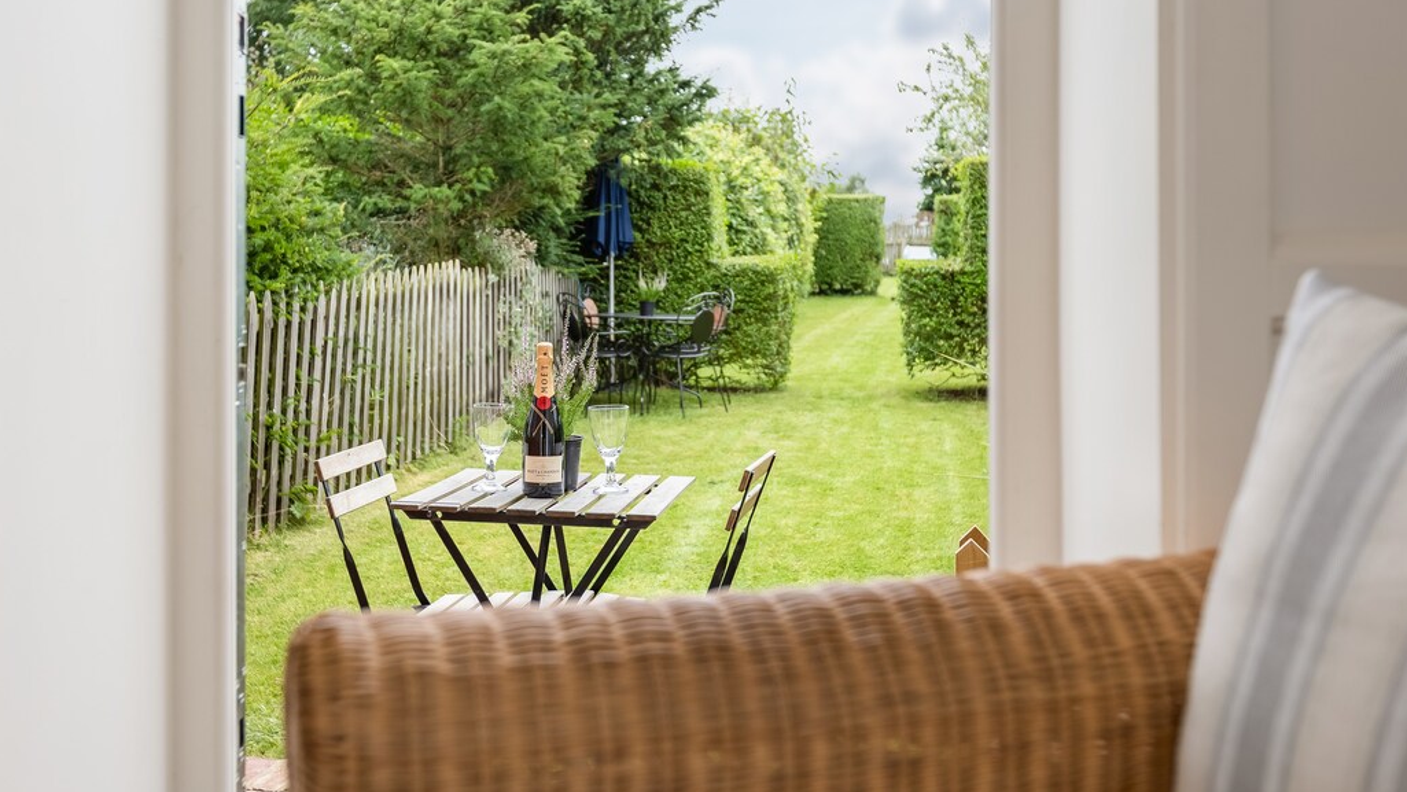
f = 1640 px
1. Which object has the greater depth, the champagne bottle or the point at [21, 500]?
champagne bottle
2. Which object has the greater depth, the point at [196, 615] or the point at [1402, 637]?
point at [196, 615]
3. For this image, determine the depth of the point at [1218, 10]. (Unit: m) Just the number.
2.11
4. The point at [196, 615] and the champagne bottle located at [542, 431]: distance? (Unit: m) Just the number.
1.02
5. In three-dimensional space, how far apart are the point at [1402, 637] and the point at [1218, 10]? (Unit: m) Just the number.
0.81
